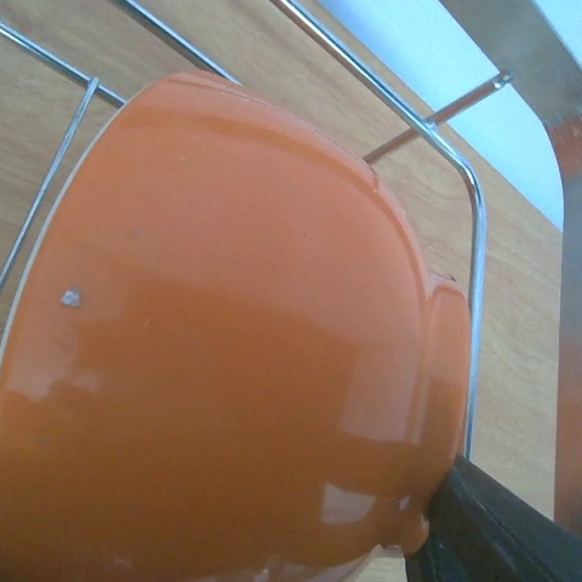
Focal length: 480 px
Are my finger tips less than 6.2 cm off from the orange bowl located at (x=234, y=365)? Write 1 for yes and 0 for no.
1

